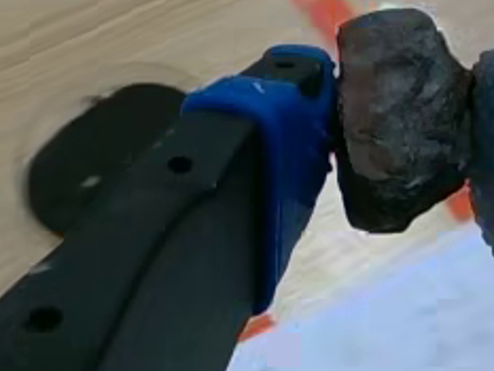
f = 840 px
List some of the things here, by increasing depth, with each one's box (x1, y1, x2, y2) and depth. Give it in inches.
blue plastic object: [182, 47, 337, 314], 4.9 in
black oval object: [23, 83, 184, 237], 13.9 in
clear petri dish: [15, 64, 201, 235], 14.0 in

